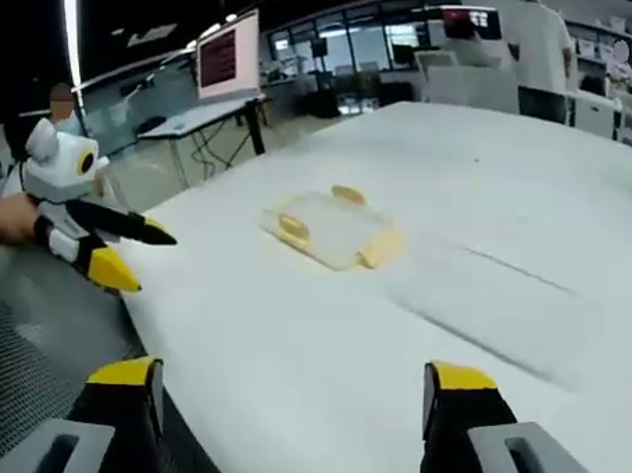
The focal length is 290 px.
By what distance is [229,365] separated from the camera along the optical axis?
0.740 feet

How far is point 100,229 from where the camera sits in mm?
266

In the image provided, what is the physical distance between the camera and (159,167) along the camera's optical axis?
3471 millimetres

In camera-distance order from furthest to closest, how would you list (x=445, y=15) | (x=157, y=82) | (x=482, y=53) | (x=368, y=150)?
(x=157, y=82)
(x=445, y=15)
(x=482, y=53)
(x=368, y=150)

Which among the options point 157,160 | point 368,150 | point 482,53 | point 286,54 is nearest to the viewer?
point 368,150

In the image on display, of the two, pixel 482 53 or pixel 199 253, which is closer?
pixel 199 253

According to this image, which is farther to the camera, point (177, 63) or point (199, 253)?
point (177, 63)

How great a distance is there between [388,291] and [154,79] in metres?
5.481

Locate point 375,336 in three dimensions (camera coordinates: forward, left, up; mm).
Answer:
(231, -51, -82)

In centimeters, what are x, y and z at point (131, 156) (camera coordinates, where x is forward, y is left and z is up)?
(372.3, 276.7, 124.4)

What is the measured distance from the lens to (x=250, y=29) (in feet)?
2.043

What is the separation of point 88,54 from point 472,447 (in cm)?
587.8

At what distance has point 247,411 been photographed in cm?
18.8

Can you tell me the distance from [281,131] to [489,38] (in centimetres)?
323.1

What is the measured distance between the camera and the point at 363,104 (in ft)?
14.695

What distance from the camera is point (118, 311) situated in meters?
0.304

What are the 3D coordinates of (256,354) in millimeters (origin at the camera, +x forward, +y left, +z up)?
(233, 49, -101)

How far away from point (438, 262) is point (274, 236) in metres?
0.208

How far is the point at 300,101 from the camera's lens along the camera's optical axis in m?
4.725

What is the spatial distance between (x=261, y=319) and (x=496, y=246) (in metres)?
0.265

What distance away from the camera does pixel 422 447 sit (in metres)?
0.146

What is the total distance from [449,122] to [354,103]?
13.834 ft

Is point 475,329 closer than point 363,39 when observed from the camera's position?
Yes
